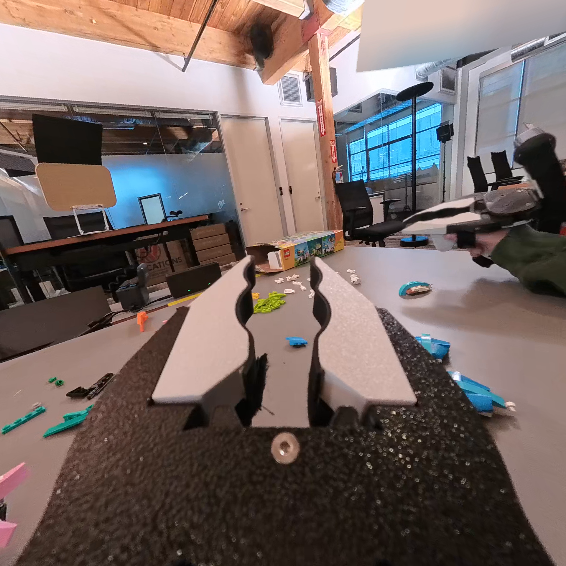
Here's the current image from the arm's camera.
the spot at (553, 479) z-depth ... 0.13 m.
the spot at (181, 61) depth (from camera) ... 3.38 m.
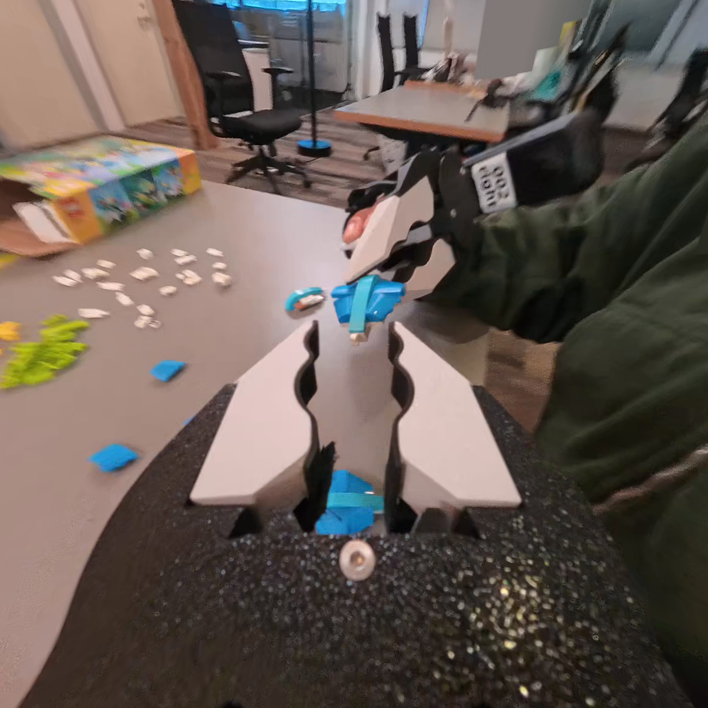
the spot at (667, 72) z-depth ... 3.79 m.
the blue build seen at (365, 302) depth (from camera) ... 0.15 m.
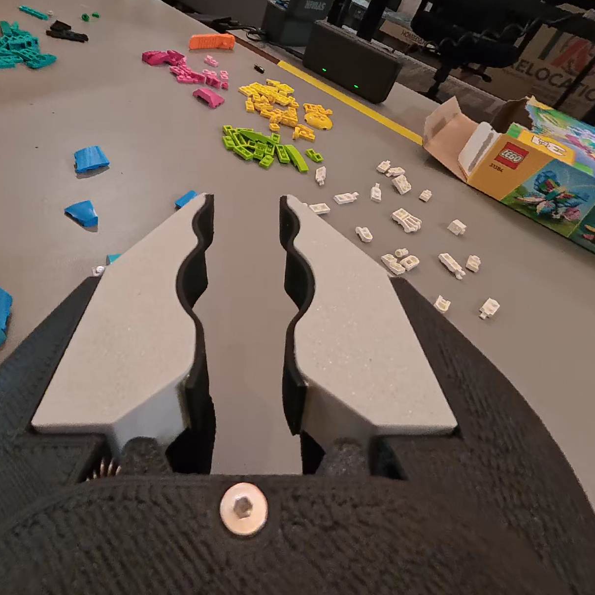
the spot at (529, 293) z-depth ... 0.33 m.
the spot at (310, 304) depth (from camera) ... 0.09 m.
